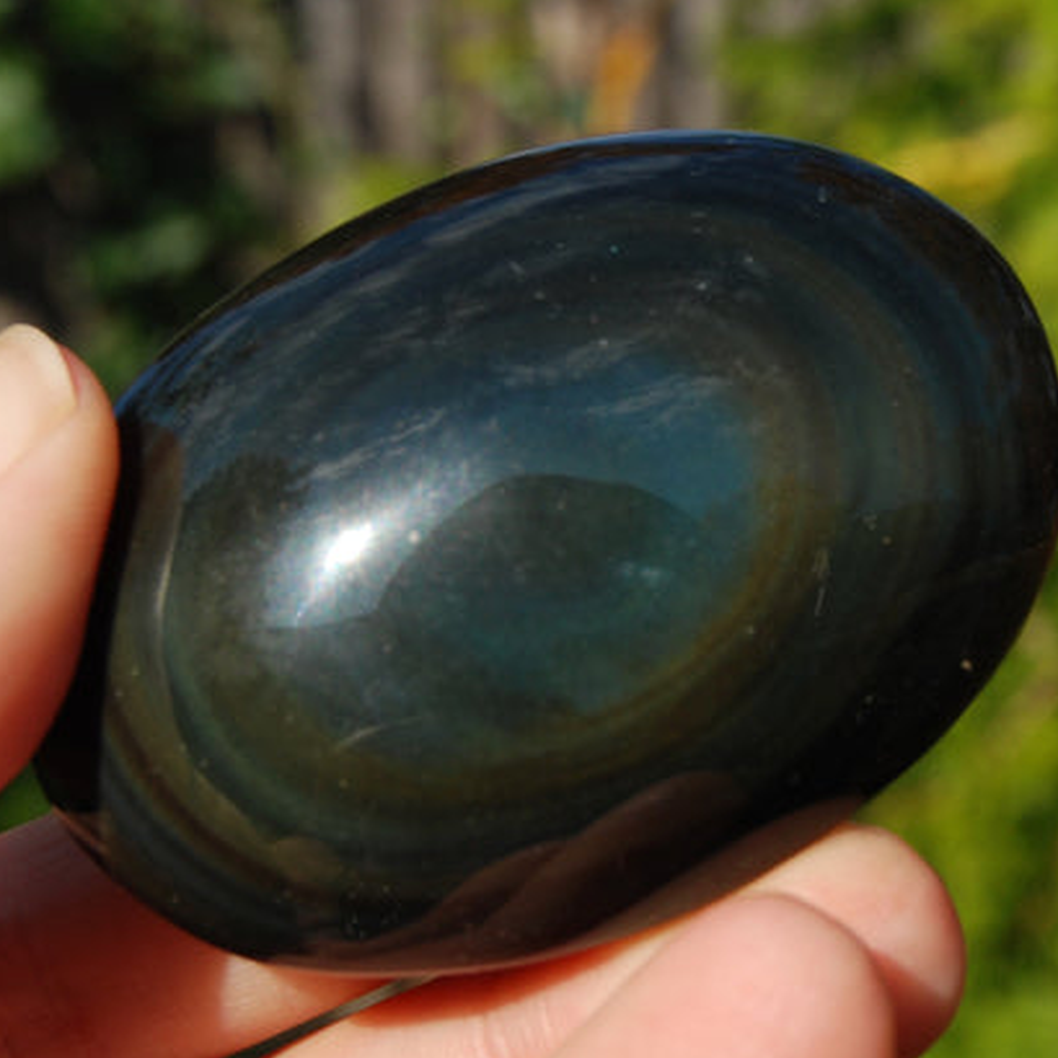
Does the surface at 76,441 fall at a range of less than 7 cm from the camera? nope
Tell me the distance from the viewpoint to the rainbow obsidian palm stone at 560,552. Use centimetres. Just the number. 15.0
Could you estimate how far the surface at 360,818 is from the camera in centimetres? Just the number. 15.2
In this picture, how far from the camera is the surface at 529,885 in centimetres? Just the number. 15.5
